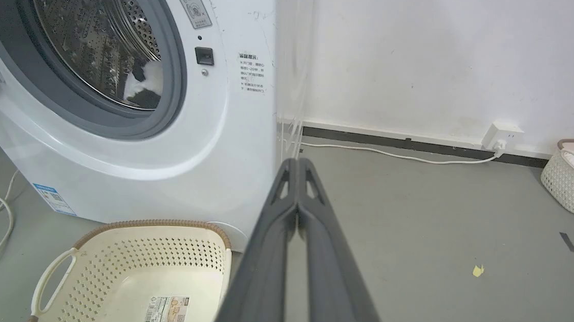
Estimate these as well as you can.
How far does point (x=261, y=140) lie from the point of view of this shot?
Around 36.5 cm.
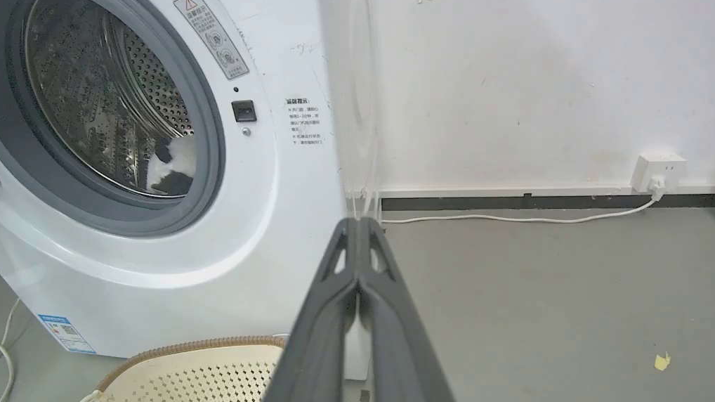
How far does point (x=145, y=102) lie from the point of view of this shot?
Around 59.8 cm.
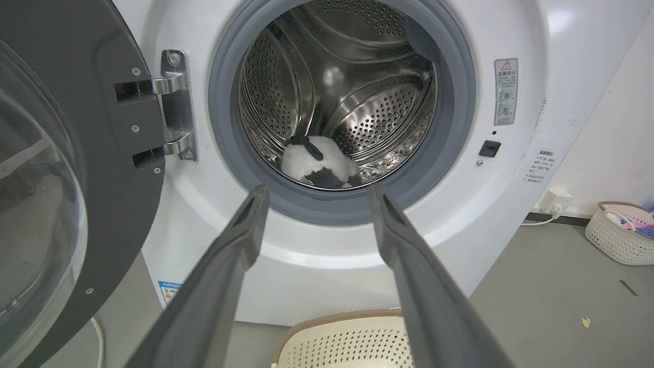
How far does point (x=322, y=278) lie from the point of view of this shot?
Around 44.9 cm.
